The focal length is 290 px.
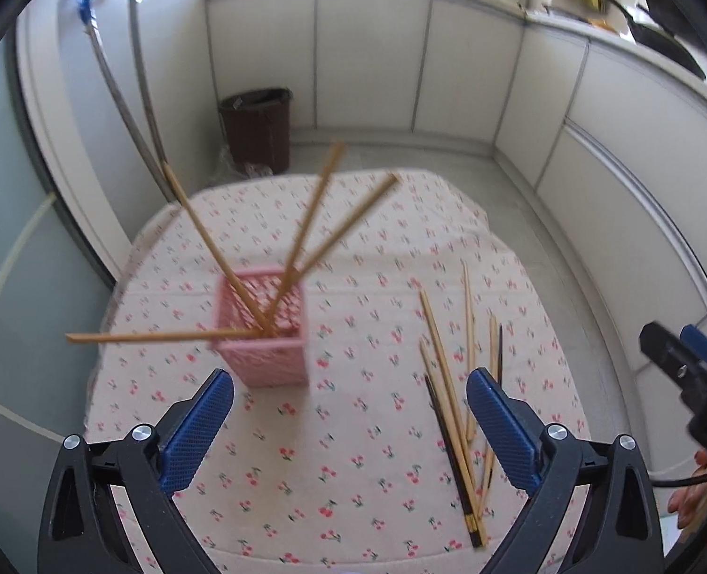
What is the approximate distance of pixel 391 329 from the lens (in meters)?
0.322

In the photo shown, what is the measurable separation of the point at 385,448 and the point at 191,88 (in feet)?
3.502

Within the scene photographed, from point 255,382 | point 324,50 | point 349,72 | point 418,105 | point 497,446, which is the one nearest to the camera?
point 497,446

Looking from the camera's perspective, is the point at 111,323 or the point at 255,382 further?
the point at 111,323

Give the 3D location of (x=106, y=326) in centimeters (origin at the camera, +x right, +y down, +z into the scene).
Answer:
(-34.5, 5.3, 29.3)

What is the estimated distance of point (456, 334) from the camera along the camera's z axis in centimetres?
32.0

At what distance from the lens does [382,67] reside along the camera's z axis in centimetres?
84.8

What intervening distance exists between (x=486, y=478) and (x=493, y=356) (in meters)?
0.139

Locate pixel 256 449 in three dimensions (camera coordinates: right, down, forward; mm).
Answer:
(-91, 153, 233)

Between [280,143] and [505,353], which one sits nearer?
[505,353]

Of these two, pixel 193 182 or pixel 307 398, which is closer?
pixel 307 398

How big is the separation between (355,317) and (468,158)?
1163 mm

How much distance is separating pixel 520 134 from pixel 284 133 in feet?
2.960

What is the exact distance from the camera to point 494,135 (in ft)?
3.513

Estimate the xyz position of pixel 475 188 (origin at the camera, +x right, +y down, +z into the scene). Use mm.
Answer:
(469, -382, 1001)

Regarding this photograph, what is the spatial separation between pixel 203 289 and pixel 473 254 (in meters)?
0.379

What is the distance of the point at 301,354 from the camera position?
0.713ft

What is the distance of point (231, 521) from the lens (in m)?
0.183

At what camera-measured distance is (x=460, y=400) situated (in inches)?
10.73

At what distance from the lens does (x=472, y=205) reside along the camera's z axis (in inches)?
20.53

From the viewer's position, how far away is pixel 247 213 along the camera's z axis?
42.7 centimetres

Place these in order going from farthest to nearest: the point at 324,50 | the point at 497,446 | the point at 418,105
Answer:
1. the point at 418,105
2. the point at 324,50
3. the point at 497,446

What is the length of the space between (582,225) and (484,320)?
0.668 m
